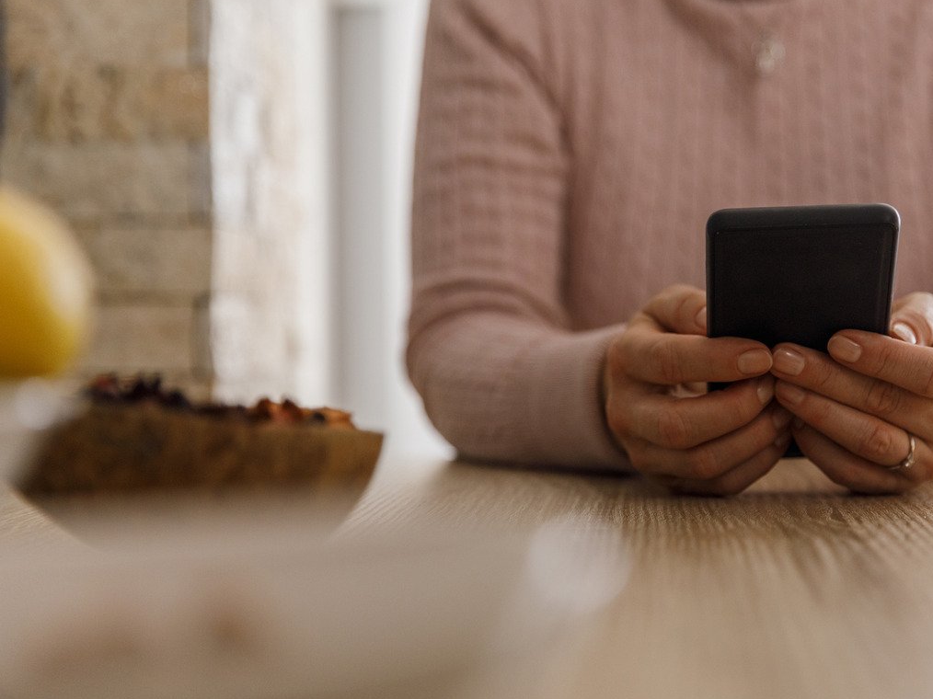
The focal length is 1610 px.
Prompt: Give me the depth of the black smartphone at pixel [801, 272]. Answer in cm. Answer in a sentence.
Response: Seen from the camera, the black smartphone at pixel [801, 272] lies at a depth of 61.3 centimetres.

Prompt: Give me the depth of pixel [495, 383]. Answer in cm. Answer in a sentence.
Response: Seen from the camera, pixel [495, 383] lies at a depth of 83.3 centimetres.

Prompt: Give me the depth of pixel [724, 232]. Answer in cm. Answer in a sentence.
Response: Seen from the camera, pixel [724, 232] lies at a depth of 60.8 centimetres.

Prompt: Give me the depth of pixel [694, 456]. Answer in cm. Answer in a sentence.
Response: Seen from the camera, pixel [694, 456] lies at a depth of 65.1 centimetres.

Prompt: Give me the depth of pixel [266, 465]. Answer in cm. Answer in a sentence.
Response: Seen from the camera, pixel [266, 465] lies at a depth of 48.8 centimetres.

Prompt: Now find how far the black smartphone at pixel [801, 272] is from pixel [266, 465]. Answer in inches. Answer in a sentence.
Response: distance from pixel [266, 465] to the black smartphone at pixel [801, 272] is roughly 8.9 inches

